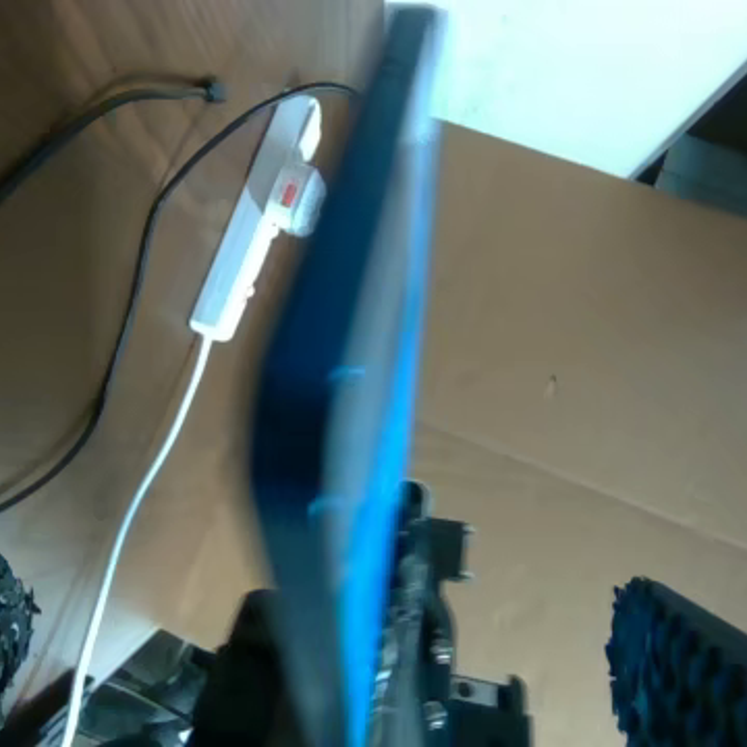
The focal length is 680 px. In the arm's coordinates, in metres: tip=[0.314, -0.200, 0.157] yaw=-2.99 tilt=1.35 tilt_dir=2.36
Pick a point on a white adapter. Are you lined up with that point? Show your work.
White adapter: at (281, 198)
Spot straight below the gripper: left of the picture
Error right in the picture ~ 0.225 m
Error up in the picture ~ -0.366 m
Picture right, in the arm's axes = (cos(yaw), sin(yaw)) = (cos(-2.99), sin(-2.99)) = (-0.989, -0.151)
Picture up, in the arm's axes = (-sin(yaw), cos(yaw)) = (0.151, -0.989)
Move = error right * picture right + error up * picture up = 0.225 * (-0.989, -0.151) + (-0.366) * (0.151, -0.989) = (-0.278, 0.328) m
Target = tip + move = (0.314, -0.200) + (-0.278, 0.328) = (0.036, 0.128) m
Length of the move = sqrt((-0.278)**2 + 0.328**2) = 0.430 m
Lined up (within 0.02 m)? 0.430 >= 0.02, so no
